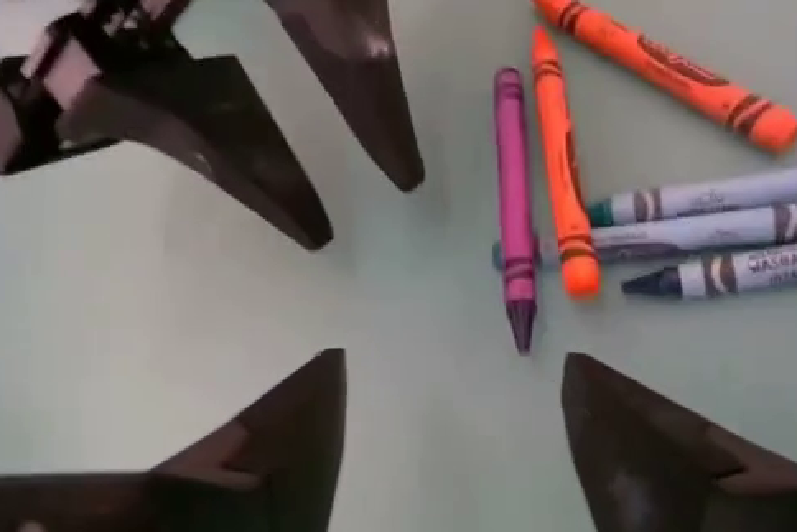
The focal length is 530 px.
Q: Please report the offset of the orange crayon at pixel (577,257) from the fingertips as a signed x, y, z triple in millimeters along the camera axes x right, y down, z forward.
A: (33, -25, 21)
